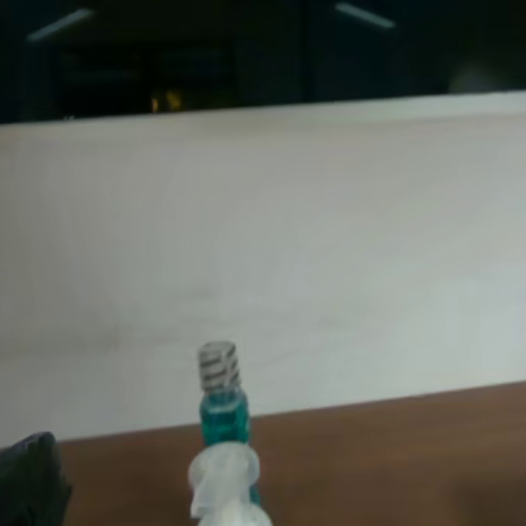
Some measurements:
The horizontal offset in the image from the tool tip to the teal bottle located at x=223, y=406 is 6.6 cm left.
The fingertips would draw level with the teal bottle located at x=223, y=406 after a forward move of 23.1 cm.
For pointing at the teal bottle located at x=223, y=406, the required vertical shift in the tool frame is down.
